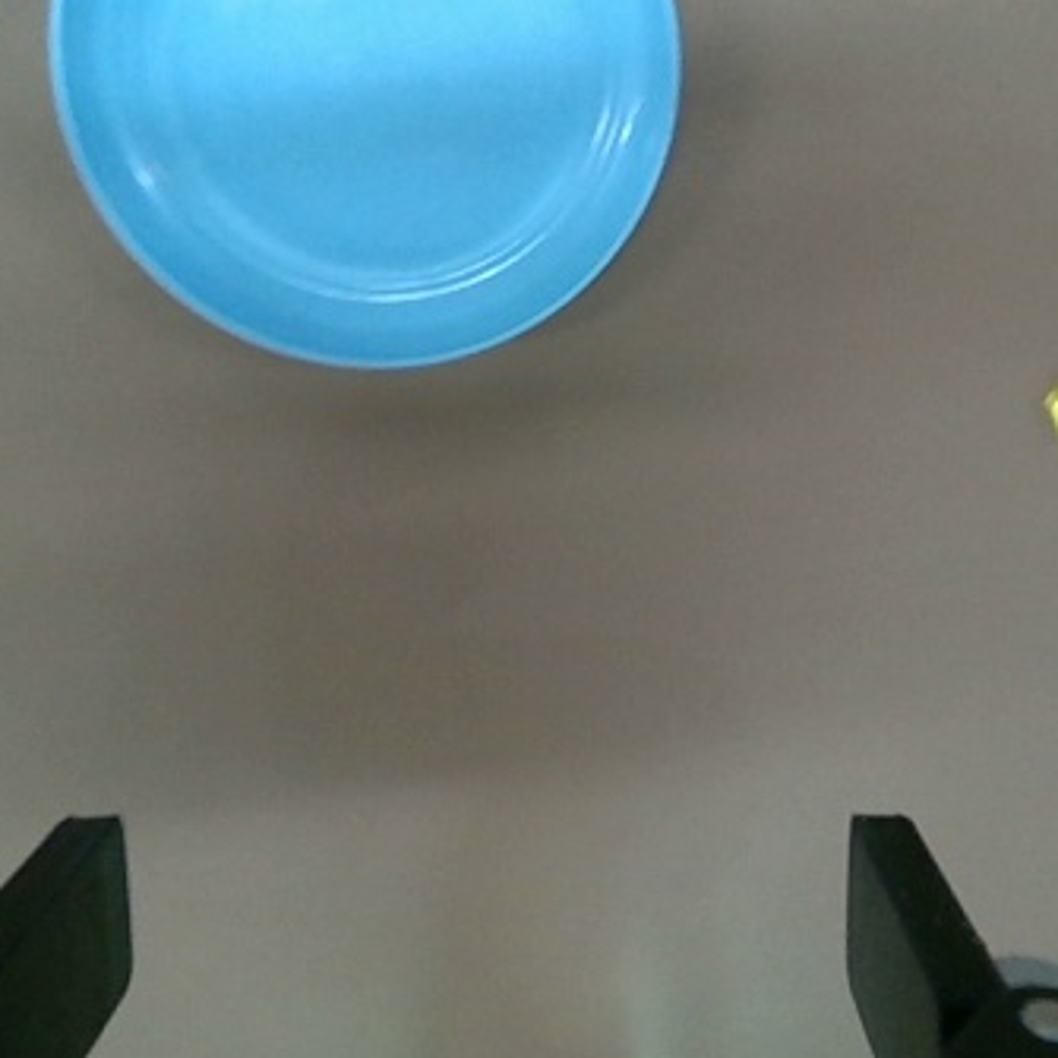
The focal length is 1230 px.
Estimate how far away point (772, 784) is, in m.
0.543
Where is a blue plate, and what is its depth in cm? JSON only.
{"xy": [364, 20], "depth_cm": 40.1}
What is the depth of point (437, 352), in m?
0.429
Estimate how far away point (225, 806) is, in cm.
52.2
